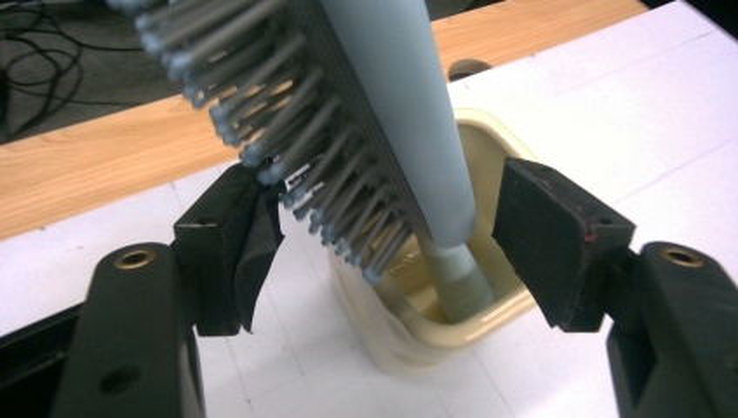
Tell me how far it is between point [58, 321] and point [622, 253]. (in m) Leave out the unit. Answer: 0.108
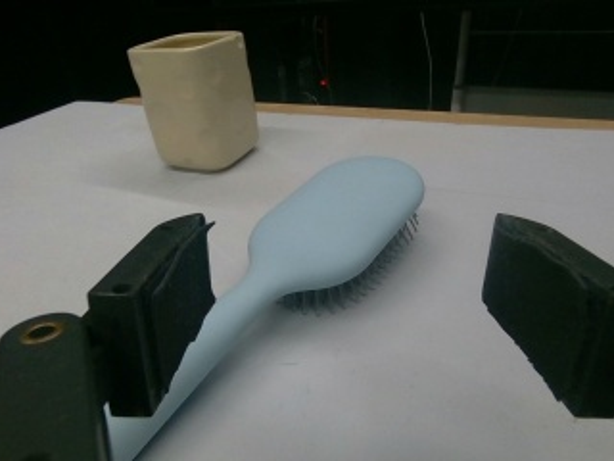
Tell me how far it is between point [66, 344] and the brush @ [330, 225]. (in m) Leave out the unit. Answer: 0.159
